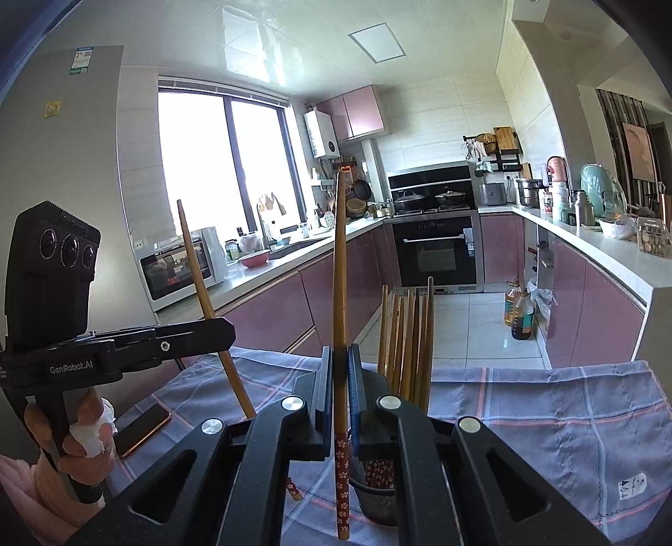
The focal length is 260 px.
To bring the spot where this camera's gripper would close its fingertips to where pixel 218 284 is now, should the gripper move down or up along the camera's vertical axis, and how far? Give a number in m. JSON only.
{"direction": "up", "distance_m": 0.061}

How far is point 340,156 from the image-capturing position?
2.604 m

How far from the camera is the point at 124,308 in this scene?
46.6cm

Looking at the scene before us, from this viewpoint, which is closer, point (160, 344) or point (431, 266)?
point (160, 344)

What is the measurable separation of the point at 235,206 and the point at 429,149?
206.5cm

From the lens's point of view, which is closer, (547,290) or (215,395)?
(215,395)

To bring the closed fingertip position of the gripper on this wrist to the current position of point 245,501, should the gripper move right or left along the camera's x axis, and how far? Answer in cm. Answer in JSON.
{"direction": "left", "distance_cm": 2.2}

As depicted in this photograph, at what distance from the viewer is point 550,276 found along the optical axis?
3.872ft

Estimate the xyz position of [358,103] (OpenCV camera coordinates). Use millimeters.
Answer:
(223, -2005, 2234)

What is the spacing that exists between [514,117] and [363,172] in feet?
6.146

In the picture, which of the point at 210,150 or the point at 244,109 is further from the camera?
the point at 244,109

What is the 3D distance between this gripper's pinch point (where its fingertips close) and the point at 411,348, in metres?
0.105

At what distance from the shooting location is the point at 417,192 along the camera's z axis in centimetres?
239.1

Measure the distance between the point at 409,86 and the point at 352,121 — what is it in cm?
82.1

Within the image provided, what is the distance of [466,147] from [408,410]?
9.543 feet

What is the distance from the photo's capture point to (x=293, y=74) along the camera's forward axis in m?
1.639

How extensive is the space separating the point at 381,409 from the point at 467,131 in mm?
2972

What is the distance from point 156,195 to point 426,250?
2.175 metres

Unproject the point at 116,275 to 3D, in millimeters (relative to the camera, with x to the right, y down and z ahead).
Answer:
(-529, -36, 447)

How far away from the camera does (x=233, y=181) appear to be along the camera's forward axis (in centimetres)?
169.1

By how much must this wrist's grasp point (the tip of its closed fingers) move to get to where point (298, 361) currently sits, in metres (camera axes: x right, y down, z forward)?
(-0.077, 0.102, 0.360)

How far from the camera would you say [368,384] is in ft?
0.307

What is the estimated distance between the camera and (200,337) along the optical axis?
12.1cm

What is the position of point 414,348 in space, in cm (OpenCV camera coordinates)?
(6.6, 5.0, 21.2)

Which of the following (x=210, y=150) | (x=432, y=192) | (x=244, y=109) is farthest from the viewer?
(x=432, y=192)

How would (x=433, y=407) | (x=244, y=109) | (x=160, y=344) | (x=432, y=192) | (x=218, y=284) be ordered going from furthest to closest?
1. (x=432, y=192)
2. (x=244, y=109)
3. (x=218, y=284)
4. (x=433, y=407)
5. (x=160, y=344)

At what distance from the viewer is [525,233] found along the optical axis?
5.182 feet
